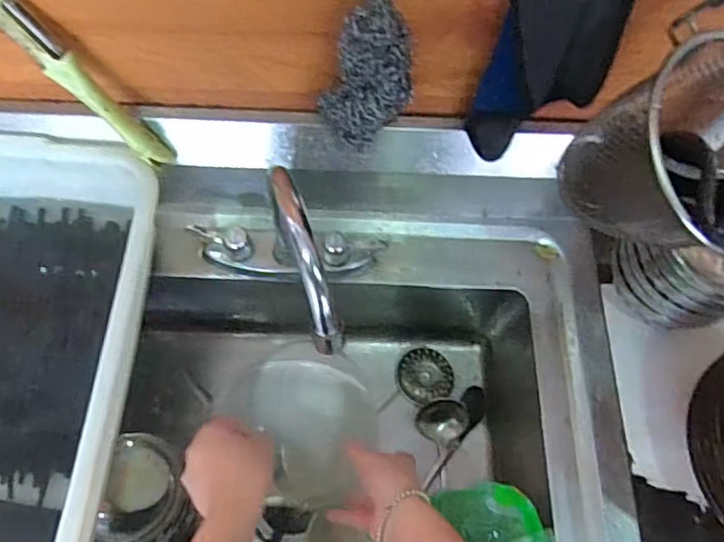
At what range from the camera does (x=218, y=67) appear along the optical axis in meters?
0.514

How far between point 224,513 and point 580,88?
40.6 cm

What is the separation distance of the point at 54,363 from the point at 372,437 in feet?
1.091

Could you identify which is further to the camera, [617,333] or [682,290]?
[617,333]

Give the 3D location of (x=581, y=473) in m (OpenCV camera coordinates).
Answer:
(0.202, 0.187, 0.558)

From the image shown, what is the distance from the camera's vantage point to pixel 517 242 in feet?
2.141

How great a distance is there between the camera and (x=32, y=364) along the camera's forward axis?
0.553 meters

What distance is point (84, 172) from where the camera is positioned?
0.553 m

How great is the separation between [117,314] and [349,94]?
26.2cm

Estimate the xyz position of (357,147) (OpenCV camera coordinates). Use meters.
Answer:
(-0.004, -0.114, 0.549)

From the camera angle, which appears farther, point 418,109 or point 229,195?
point 229,195

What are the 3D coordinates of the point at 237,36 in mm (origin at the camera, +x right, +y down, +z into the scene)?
(-103, -194, 487)

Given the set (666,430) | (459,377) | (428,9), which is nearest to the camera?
(428,9)

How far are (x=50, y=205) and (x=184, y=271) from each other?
0.506 ft

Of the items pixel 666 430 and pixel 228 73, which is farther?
pixel 666 430

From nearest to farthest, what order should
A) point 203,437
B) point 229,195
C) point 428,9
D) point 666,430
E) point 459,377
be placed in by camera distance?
point 428,9 → point 203,437 → point 666,430 → point 229,195 → point 459,377

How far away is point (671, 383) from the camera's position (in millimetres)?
600

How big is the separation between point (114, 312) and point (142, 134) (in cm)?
16.5

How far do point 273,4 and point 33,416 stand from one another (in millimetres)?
416

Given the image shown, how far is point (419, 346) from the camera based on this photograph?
0.786m

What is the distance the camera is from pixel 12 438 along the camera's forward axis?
1.725 feet

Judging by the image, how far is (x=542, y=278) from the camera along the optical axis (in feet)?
2.093

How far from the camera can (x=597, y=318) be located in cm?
61.6
